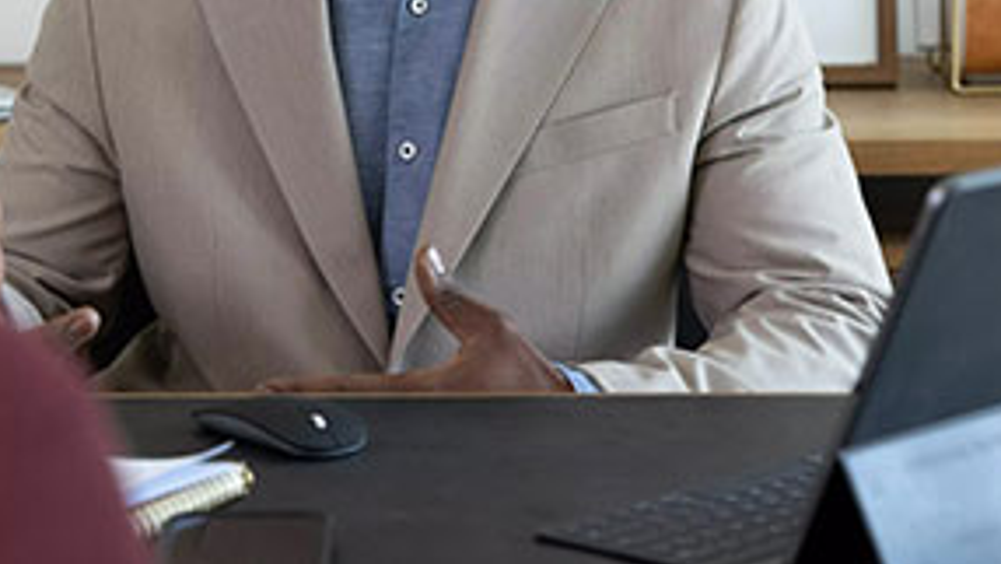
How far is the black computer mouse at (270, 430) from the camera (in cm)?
134.1
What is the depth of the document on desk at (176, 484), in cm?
124.3
